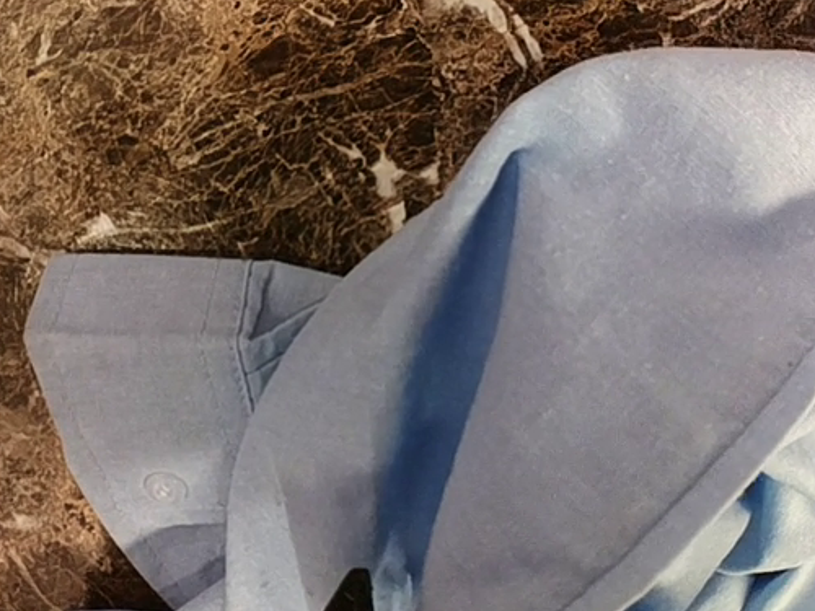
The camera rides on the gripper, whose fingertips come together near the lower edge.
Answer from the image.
Question: How much up or down, in tool terms, separates the jaws' aim from the shirt near 656,308? (in cm) A rough figure will do.
Answer: 5 cm up

Question: How far ahead of the fingertips is the shirt near 656,308, measured along the gripper's pointing direction? (in cm) A rough figure will do.
Answer: 2 cm

Question: How far should the hand move laterally to line up with the buttoned cuff near 152,390? (in cm) A rough figure will do.
Answer: 7 cm left

Question: What's the lateral misalignment of the shirt near 656,308 relative to the jaws? (in cm) A rough figure will do.
Answer: 4 cm right

